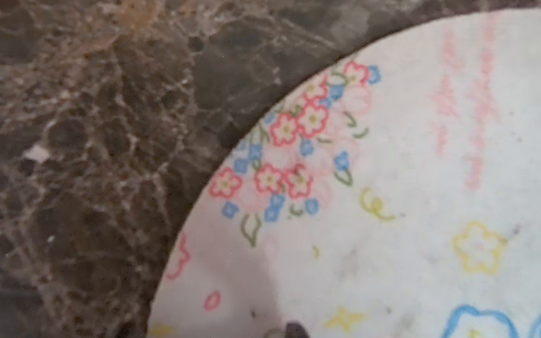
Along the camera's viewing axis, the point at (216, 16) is 0.088 metres out.
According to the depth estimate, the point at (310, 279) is 0.100 metres from the camera.
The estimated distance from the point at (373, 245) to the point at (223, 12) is 0.057 metres.
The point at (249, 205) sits 0.094 metres from the camera.
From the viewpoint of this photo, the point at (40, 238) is 0.088 metres away.
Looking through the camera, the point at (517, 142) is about 0.107 metres away.
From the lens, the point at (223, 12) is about 0.088 metres away.
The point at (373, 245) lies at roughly 0.102 metres from the camera.
